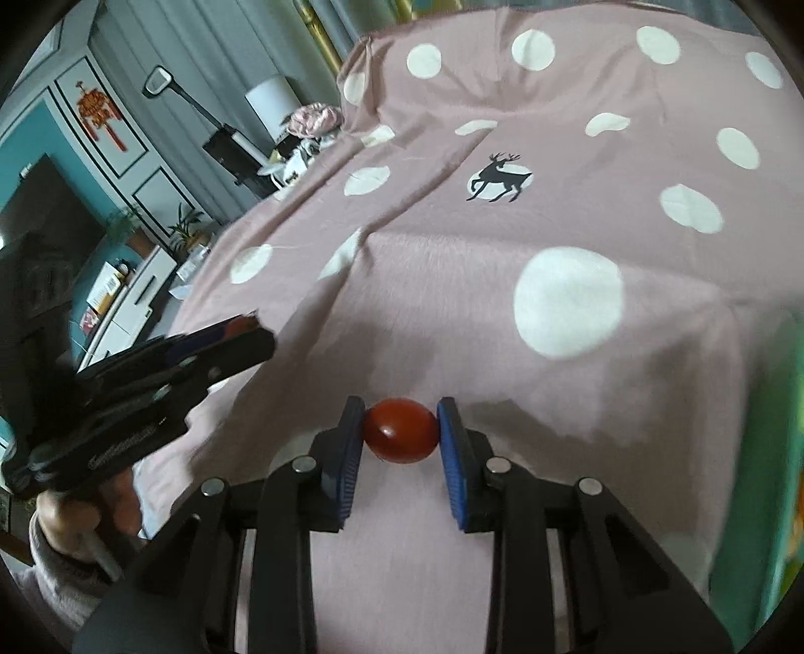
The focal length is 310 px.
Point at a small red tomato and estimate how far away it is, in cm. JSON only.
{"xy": [400, 430], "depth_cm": 10.3}
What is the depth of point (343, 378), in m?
0.21
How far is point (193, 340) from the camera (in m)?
0.15
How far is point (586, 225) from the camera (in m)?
0.20
